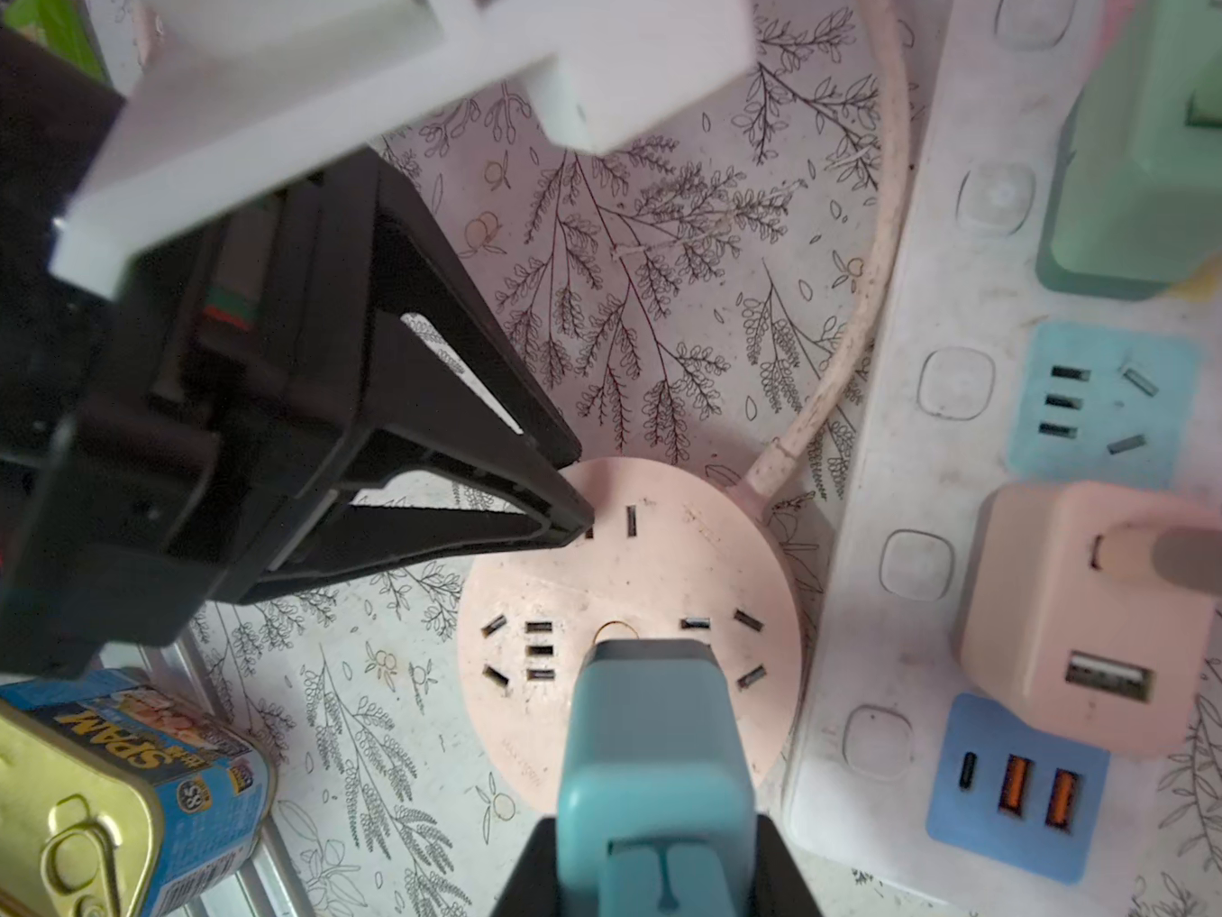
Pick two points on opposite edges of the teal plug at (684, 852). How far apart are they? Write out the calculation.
Actual span ≈ 2.4 cm
Opposite edges: (557, 852), (754, 852)
Span in the image = 754 - 557 = 197 px
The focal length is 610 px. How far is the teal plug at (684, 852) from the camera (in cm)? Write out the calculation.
Depth = focal length * actual span / span in the image = 610 * 2.4 / 197 = 7.4 cm
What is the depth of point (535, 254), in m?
0.21
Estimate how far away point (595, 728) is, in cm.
8.4
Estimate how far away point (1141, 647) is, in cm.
9.6
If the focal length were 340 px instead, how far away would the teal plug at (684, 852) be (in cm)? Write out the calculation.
Depth = focal length * actual span / span in the image = 340 * 2.4 / 197 = 4.1 cm
